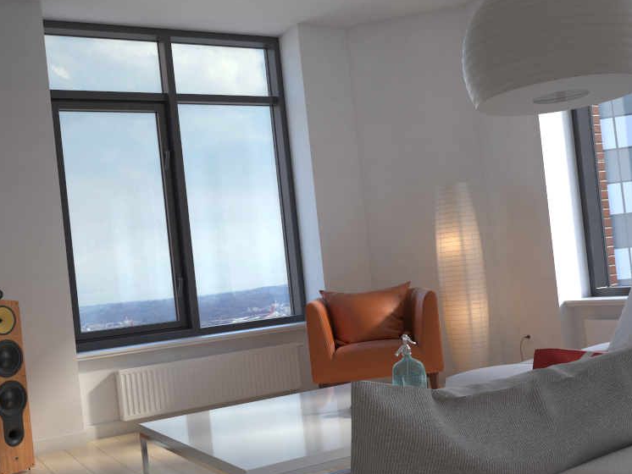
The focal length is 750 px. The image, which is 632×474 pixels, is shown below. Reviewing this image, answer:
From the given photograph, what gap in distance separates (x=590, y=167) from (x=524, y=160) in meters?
0.50

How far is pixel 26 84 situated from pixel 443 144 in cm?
313

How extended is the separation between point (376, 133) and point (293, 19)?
1.12 m

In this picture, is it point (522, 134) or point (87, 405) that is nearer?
point (87, 405)

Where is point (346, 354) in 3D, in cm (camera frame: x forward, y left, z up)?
(490, -20, -77)

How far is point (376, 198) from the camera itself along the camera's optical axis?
20.4 ft

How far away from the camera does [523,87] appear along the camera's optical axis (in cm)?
225

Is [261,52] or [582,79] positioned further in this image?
[261,52]

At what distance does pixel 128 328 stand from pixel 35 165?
1.38 m

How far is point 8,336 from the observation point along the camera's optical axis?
4358mm

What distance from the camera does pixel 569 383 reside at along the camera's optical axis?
3.07 feet

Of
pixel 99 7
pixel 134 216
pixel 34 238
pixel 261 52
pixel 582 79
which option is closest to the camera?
pixel 582 79

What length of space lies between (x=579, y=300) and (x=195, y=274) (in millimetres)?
2912

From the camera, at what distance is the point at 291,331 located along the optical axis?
598 cm

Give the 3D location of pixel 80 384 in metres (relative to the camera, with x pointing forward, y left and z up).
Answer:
(5.17, 1.62, -1.02)

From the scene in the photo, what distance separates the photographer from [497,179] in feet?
19.2

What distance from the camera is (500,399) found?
2.91ft

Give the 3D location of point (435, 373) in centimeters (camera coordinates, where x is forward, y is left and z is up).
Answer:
(489, -78, -90)

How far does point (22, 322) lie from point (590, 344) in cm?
384

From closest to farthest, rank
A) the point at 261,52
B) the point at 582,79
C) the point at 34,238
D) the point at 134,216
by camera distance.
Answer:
the point at 582,79
the point at 34,238
the point at 134,216
the point at 261,52

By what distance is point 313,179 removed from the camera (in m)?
6.04

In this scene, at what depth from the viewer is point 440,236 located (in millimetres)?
5587

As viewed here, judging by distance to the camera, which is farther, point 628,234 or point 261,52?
point 261,52
